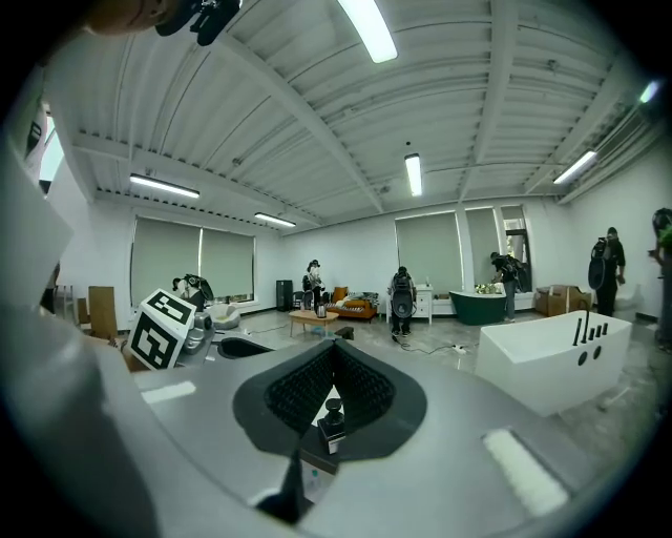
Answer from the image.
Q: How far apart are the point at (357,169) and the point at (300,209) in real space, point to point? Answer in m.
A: About 2.09 metres
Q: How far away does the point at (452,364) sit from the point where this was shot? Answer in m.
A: About 1.52 metres
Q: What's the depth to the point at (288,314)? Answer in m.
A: About 4.73 metres
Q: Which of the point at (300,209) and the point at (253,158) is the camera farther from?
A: The point at (300,209)
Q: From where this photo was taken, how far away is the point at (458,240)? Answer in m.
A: About 3.34 metres
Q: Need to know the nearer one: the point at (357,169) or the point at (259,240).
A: The point at (357,169)
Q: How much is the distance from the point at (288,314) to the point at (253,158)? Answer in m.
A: About 4.22 metres
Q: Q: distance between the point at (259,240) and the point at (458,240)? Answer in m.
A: About 5.86 metres
